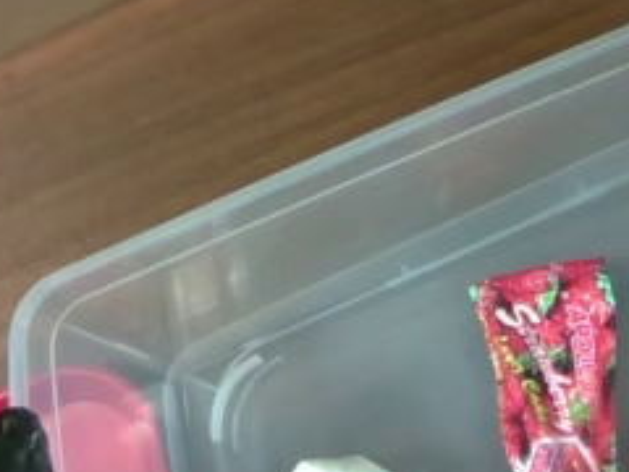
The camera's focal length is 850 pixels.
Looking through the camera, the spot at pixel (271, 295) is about 14in away.
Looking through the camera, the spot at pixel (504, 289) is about 13in away.
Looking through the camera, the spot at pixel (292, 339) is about 15in away.
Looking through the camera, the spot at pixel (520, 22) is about 16in away.
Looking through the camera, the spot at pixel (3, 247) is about 18in away.
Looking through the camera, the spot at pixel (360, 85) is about 17in away.
